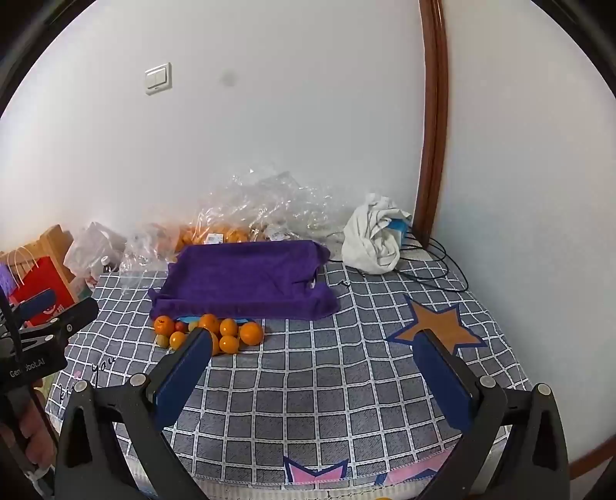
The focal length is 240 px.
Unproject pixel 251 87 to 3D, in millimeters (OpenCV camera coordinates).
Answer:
(-163, -465, 492)

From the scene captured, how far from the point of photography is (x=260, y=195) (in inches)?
25.17

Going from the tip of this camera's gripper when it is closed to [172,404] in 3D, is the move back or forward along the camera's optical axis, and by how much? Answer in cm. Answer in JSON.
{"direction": "back", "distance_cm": 6.5}

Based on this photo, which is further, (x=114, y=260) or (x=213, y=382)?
(x=114, y=260)

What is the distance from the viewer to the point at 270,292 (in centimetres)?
46.9

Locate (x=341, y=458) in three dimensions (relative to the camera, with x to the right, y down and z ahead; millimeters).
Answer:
(36, 246, 221)

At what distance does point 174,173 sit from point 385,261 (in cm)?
64.1

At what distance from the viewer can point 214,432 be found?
0.788 ft

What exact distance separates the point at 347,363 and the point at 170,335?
0.312 meters

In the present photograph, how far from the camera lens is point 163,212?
2.135 ft

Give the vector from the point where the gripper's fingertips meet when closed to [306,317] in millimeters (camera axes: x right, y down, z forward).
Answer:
(-12, 61, 286)

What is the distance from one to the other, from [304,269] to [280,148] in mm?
348

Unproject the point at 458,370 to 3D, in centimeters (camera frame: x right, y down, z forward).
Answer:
(5.5, 4.1, 7.1)

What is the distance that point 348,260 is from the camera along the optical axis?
519 millimetres

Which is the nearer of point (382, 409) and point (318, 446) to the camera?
point (318, 446)

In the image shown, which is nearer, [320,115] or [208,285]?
[208,285]

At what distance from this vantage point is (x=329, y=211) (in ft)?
2.102

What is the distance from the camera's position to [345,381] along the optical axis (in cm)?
30.9

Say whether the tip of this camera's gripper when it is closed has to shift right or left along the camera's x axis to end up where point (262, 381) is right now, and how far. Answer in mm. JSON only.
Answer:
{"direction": "left", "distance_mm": 75}

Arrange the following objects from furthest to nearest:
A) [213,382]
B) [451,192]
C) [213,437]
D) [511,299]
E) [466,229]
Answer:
[451,192]
[466,229]
[511,299]
[213,382]
[213,437]

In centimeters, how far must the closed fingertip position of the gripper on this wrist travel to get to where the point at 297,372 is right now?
23.8

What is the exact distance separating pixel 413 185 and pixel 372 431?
698 mm

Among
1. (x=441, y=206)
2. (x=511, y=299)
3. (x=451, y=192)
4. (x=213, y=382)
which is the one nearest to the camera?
(x=213, y=382)

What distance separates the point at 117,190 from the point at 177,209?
259 millimetres

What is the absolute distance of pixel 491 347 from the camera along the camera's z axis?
33.2cm

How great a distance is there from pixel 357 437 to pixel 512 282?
434mm

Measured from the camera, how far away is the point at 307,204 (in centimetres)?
63.3
